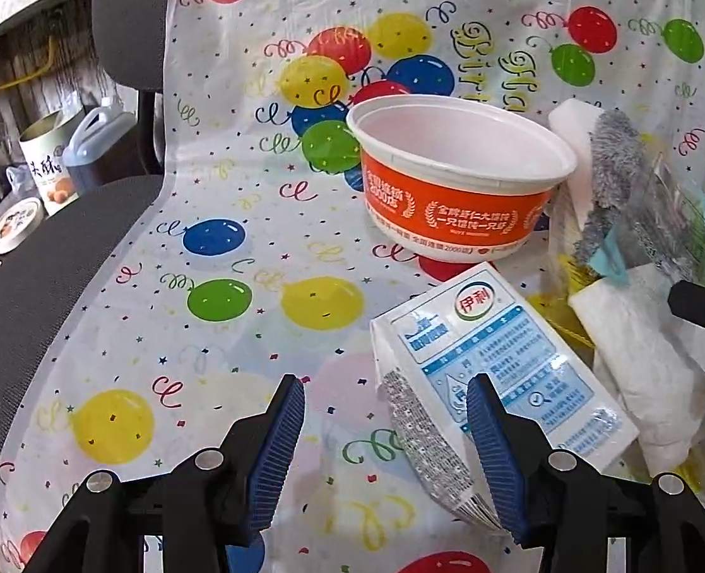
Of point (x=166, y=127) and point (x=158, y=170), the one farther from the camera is point (x=158, y=170).
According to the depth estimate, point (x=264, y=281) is 24 cm from the camera.
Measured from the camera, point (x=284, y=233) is 28 cm away.
